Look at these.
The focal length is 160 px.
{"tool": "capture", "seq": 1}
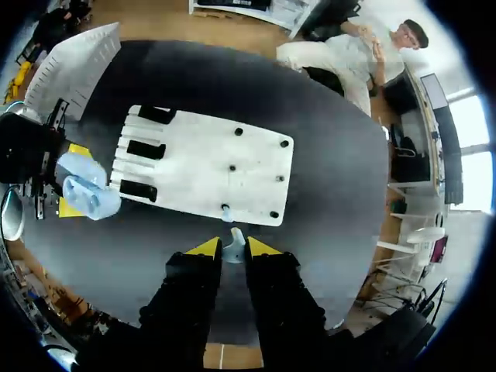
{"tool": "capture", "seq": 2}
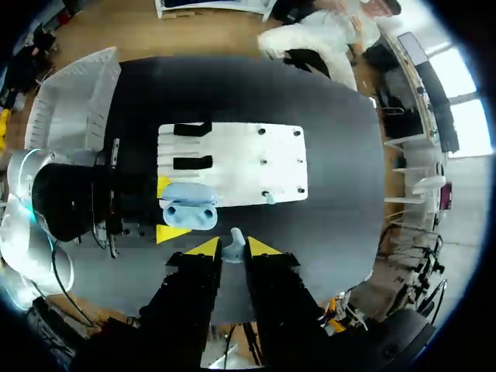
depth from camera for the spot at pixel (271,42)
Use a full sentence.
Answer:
The distance from the camera to the spot at pixel (271,42) comes out to 0.669 meters.
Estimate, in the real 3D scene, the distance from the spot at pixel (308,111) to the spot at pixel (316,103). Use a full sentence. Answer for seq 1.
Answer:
The real-world distance between the spot at pixel (308,111) and the spot at pixel (316,103) is approximately 0.042 meters.
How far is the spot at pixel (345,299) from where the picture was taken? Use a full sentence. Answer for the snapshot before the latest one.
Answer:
The depth at the spot at pixel (345,299) is 0.306 meters.
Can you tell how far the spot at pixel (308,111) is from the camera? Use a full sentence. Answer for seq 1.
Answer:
From where the picture was taken, the spot at pixel (308,111) is about 0.295 meters away.
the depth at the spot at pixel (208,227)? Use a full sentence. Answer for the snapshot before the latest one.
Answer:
From where the picture was taken, the spot at pixel (208,227) is about 0.248 meters away.
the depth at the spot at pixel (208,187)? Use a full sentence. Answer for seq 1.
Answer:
The camera sees the spot at pixel (208,187) at a depth of 0.246 meters.
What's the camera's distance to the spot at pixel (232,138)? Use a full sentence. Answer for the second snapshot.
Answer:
By my estimate, the spot at pixel (232,138) is 0.301 meters from the camera.
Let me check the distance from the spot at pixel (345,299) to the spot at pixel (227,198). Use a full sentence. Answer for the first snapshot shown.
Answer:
The distance separating the spot at pixel (345,299) and the spot at pixel (227,198) is roughly 0.462 meters.
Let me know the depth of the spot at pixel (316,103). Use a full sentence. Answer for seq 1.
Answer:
Relative to the camera, the spot at pixel (316,103) sits at a depth of 0.302 meters.
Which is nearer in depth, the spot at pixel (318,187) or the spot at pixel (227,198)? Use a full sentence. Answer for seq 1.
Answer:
Of the spot at pixel (318,187) and the spot at pixel (227,198), nearest the camera position is the spot at pixel (227,198).
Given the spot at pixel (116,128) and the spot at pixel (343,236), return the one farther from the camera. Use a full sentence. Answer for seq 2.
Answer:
Between the spot at pixel (116,128) and the spot at pixel (343,236), the one lying at greater depth is the spot at pixel (343,236).
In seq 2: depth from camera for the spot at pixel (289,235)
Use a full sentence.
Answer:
The camera sees the spot at pixel (289,235) at a depth of 0.328 meters.
